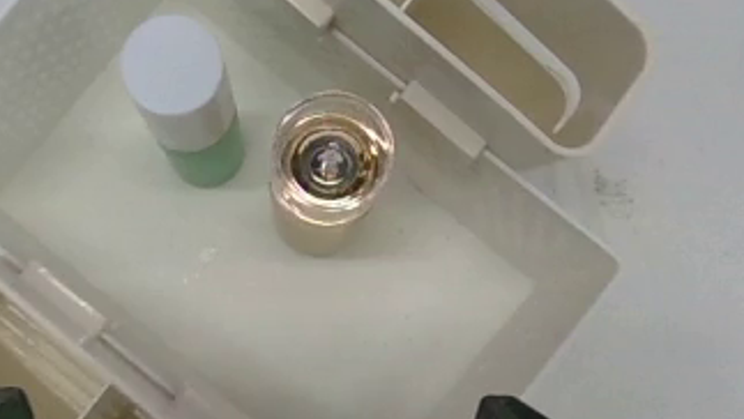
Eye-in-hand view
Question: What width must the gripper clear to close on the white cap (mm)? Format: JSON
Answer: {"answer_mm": 27}

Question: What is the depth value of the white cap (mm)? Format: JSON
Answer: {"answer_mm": 254}

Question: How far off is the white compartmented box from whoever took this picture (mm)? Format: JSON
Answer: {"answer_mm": 368}

